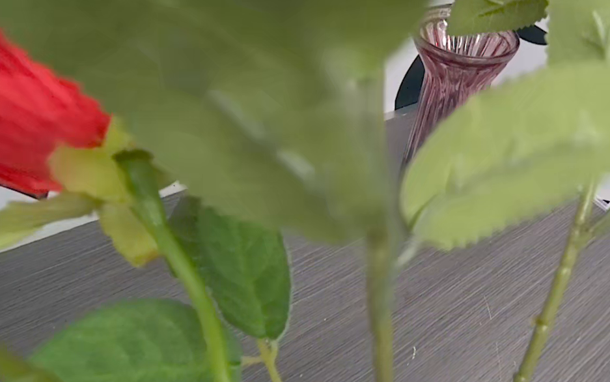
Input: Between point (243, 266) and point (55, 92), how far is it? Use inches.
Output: 2.0
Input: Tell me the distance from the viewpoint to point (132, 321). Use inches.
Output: 5.1
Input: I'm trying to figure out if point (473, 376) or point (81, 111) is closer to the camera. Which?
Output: point (81, 111)
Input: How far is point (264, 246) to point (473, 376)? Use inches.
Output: 12.9
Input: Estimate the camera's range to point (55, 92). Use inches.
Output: 4.3
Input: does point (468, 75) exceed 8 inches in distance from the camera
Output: yes
